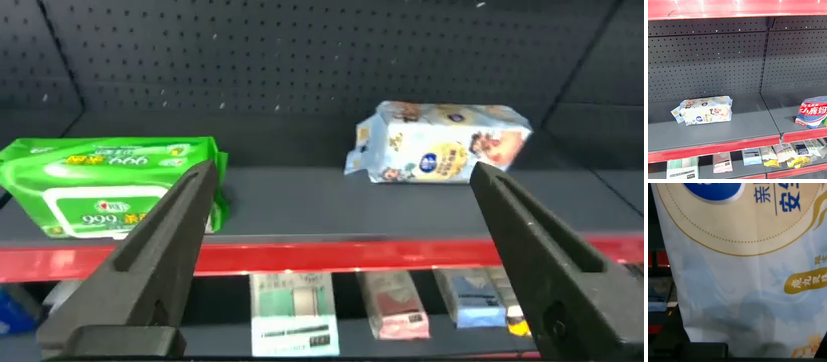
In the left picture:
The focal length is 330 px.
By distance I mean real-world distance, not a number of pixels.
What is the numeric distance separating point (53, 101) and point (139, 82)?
164 millimetres

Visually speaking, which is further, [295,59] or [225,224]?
[295,59]

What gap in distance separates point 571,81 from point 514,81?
124 mm

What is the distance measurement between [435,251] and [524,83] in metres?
0.436

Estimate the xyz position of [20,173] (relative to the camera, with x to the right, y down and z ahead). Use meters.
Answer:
(-0.291, -0.011, 0.318)

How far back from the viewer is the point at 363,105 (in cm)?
63.2

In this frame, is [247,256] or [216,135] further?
[216,135]

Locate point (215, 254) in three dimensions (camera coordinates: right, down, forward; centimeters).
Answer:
(-12.8, 8.4, 39.7)

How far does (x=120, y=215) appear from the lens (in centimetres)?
35.7

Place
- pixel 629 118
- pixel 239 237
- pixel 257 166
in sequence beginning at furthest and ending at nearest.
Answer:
pixel 629 118 > pixel 257 166 > pixel 239 237

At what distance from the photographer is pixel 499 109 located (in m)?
0.482

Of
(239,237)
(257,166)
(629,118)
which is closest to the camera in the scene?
(239,237)

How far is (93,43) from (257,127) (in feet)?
0.966

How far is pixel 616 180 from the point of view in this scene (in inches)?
21.28

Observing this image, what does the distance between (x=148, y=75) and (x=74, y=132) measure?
0.154 meters

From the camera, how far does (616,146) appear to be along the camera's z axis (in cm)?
63.9

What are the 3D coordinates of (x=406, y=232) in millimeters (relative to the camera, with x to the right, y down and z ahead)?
(109, 60, 421)

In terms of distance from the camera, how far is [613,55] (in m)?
0.626

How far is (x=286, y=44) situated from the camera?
1.830ft

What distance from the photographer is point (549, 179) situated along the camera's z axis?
20.76 inches

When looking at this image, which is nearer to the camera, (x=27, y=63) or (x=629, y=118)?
(x=27, y=63)

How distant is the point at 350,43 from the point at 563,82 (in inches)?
17.41

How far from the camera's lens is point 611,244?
44.0cm
